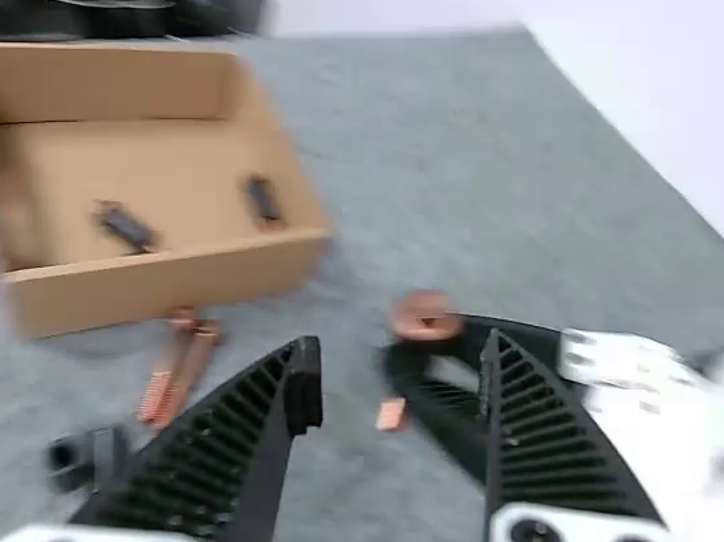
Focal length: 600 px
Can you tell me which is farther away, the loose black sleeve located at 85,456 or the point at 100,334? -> Comparing the loose black sleeve located at 85,456 with the point at 100,334, the object at greater depth is the point at 100,334.
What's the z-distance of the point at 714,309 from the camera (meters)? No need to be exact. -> The camera is separated from the point at 714,309 by 0.52 meters.
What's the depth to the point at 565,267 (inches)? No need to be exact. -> The estimated depth of the point at 565,267 from the camera is 20 inches.
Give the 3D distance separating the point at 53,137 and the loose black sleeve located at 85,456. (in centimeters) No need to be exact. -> The Euclidean distance from the point at 53,137 to the loose black sleeve located at 85,456 measures 25 centimeters.
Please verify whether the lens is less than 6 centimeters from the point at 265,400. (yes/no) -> No
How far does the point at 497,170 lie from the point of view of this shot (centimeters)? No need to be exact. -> The estimated depth of the point at 497,170 from the camera is 56 centimeters.
